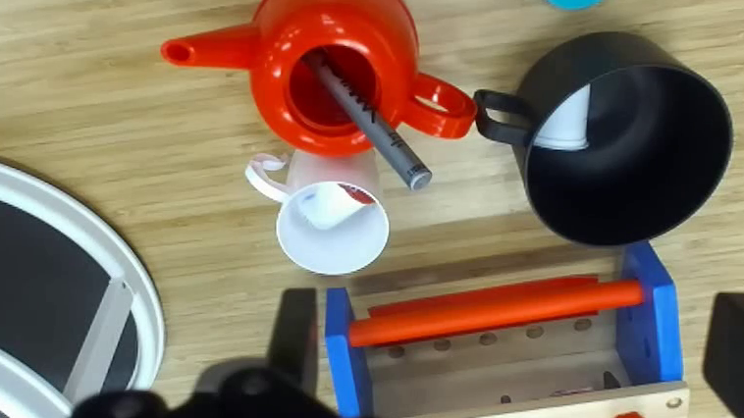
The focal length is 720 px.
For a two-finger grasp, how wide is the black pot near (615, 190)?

12.5 centimetres

